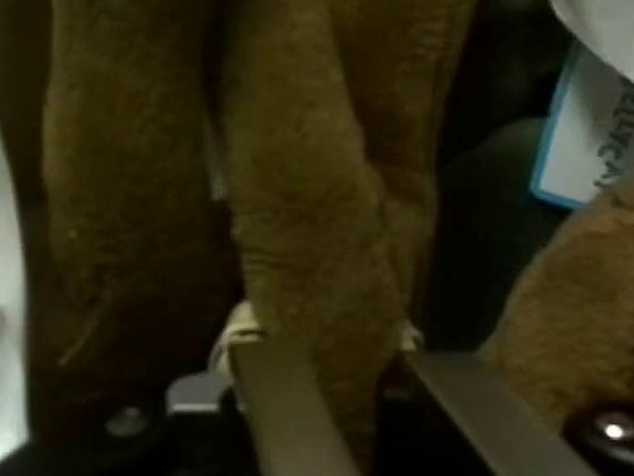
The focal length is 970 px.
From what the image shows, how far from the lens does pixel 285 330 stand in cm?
13.5

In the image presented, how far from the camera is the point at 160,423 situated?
120 mm

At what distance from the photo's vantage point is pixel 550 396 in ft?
0.442

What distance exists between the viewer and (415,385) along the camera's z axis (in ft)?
0.456

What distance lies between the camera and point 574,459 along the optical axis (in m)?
0.114
